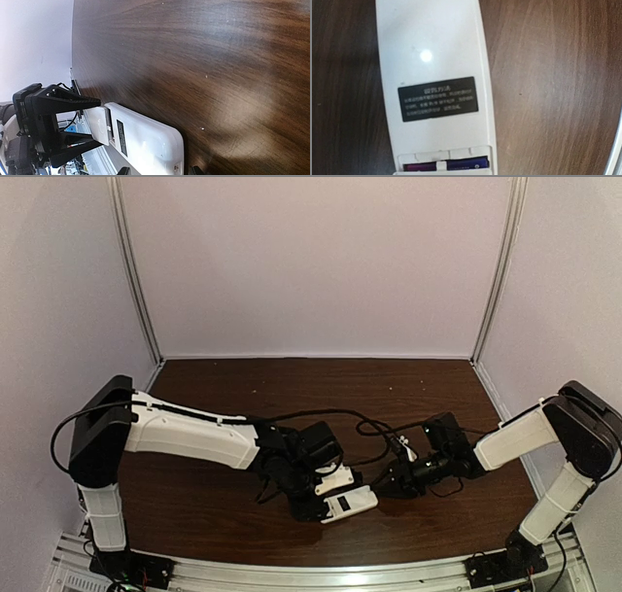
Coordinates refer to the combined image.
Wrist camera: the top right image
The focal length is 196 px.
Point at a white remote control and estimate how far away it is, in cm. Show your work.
Pixel: (430, 45)
Opposite edges: (385, 106), (492, 97)
Size in the image = √((492 - 385)² + (106 - 97)²) = 107 px
Physical size ≈ 5.2 cm
Depth = focal length × physical size / size in the image = 196 × 5.2 / 107 = 9.5 cm
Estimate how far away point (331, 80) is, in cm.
11.1
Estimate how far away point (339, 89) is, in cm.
11.1
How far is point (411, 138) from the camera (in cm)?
9.4
